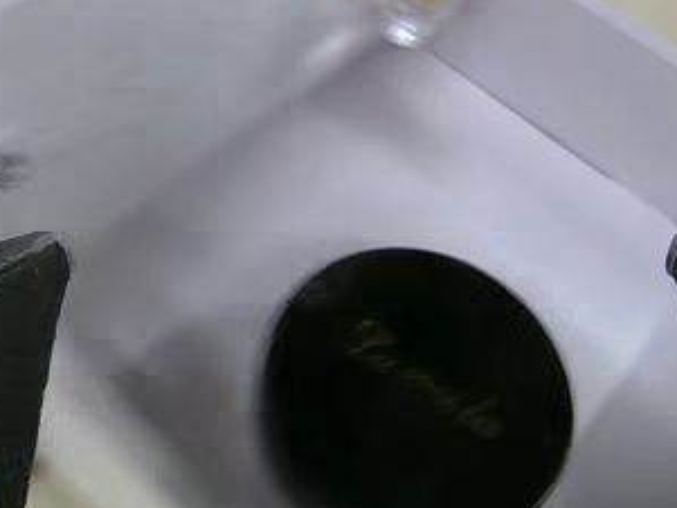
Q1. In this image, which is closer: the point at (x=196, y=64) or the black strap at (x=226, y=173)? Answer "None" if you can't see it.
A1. None

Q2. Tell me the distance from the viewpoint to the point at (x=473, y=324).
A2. 6.1 inches

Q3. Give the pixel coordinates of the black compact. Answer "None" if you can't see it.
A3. (x=419, y=401)

